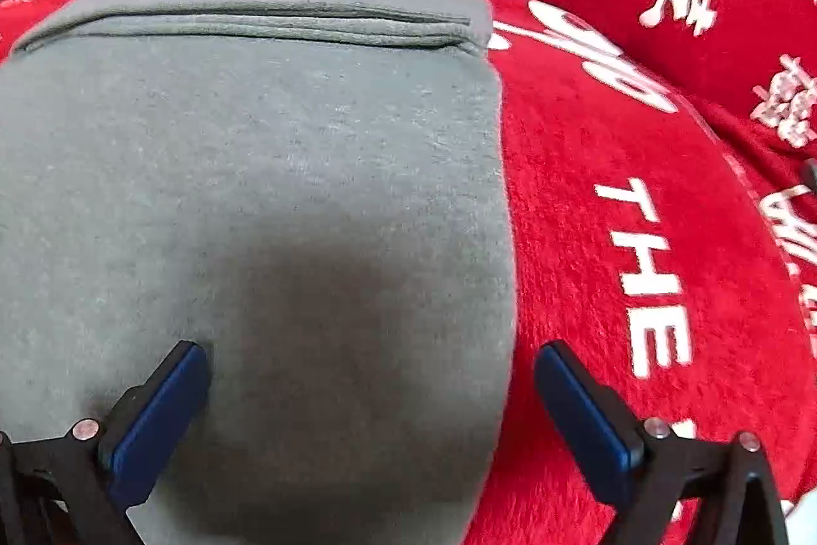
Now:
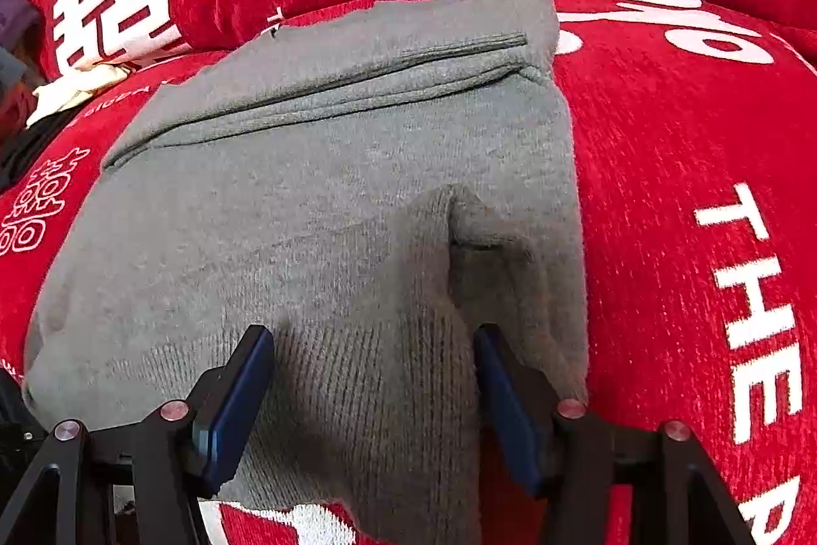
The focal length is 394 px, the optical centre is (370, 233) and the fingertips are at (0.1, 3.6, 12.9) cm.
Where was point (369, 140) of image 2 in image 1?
[310, 63]
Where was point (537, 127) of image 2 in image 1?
[472, 83]
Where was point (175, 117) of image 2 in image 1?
[110, 7]
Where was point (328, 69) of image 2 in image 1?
out of view
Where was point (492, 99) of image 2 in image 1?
[431, 59]
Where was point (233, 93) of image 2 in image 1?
out of view
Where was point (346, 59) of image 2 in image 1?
out of view
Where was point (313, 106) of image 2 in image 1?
[259, 24]
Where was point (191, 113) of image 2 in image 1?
[129, 6]
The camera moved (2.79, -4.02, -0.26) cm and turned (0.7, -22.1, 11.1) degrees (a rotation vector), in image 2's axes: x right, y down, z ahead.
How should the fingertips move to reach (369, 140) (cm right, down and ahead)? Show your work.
Match in image 1: (310, 63)
Lens distortion: too large to triangulate
Estimated depth ≈ 20.2 cm
Right of the camera = (x − centre x) × depth / focal length = (369 − 370) × 20.2 / 394 = -0.1 cm
Down from the camera = (y − centre y) × depth / focal length = (140 − 233) × 20.2 / 394 = -4.8 cm
Offset = (right, down, depth) − fingertips = (-0.1, -4.8, 20.2) − (0.1, 3.6, 12.9) = (-0.2, -8.4, 7.3) cm
Is that point where the fingertips would close? no
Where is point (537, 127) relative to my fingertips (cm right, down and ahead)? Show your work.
Match in image 1: (472, 83)
Lens distortion: large, but it mostly cancels out here
Without the rotation = (472, 83) rotated by (-0.7, 22.1, -11.1) degrees = (620, 25)
Disparity in y = 25 − 127 = -102 px
Pixels from centre = 25 − 233 = -208 px
Depth = (focal length × move down − pixels from centre × move ahead) / disparity = (394 × (-4.02) − (-208) × (-0.26)) / (-102) = (-1583.88 − 54.08) / (-102) = -1637.96 / (-102) = 16.1 cm
Right of the camera ≈ 7.4 cm
Down from the camera ≈ -4.7 cm
Offset = (right, down, depth) − fingertips = (7.4, -4.7, 16.1) − (0.1, 3.6, 12.9) = (7.3, -8.3, 3.2) cm
Is that point where the fingertips would close? no
